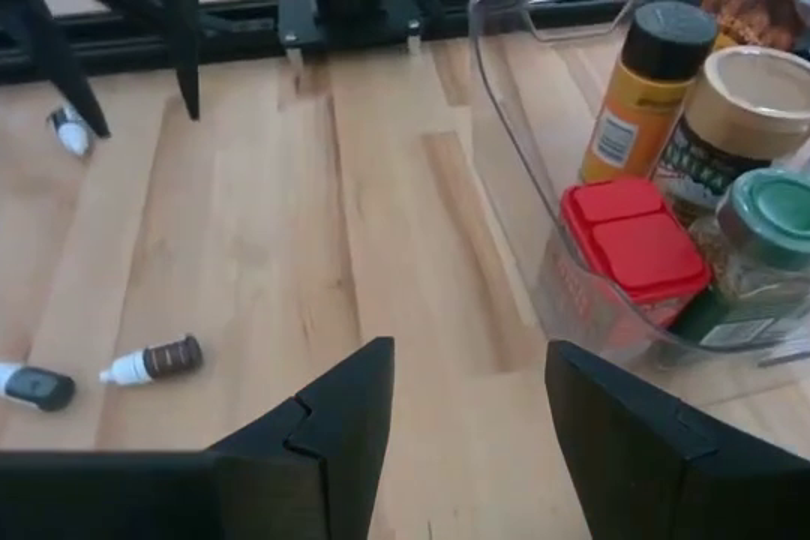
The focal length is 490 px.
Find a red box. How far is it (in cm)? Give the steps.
Pixel: (636, 246)
Endpoints: (593, 184), (678, 312)
Size in pixels = √((678 − 593)² + (312 − 184)²) = 154 px
Actual size ≈ 6.7 cm
Distance = focal length × actual size ÷ size in pixels = 490 × 6.7 ÷ 154 = 21.3 cm
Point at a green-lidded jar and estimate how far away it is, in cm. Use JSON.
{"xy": [779, 227], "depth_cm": 17.9}
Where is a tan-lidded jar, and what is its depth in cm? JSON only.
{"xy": [762, 98], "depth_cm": 21.9}
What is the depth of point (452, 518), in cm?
22.4
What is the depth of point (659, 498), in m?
0.063
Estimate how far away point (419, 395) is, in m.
0.257
